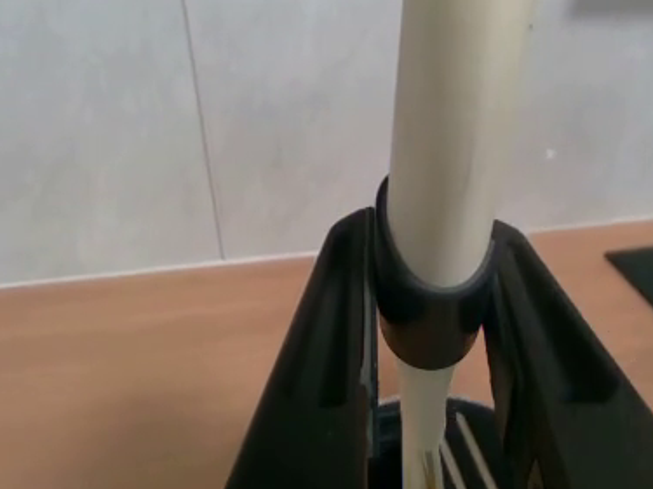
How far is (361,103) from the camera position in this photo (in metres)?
0.690

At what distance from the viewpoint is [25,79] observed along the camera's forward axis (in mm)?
613

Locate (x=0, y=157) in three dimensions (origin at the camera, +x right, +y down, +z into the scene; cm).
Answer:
(-35.1, -9.4, 65.4)

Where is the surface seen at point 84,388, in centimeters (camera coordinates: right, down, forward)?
(-23.0, 13.9, 56.4)

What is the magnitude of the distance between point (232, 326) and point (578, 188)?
0.551 m

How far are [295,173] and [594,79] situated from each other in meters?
0.416

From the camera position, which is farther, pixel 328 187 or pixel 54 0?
pixel 328 187

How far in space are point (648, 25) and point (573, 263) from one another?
32.5cm

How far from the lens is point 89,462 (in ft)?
1.629

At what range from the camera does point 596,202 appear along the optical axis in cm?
85.0

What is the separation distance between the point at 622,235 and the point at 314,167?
0.490m

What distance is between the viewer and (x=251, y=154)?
27.81 inches

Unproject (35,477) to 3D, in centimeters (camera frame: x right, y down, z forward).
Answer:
(-23.8, 19.3, 48.5)

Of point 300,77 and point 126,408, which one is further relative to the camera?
point 300,77

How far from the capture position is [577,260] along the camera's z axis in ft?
2.530

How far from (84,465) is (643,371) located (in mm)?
569

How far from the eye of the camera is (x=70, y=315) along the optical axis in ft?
2.136

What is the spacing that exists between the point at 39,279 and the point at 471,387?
1.799 feet

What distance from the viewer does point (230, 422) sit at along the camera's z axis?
533 millimetres

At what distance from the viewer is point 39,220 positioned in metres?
0.707

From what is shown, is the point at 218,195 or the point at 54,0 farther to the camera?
the point at 218,195
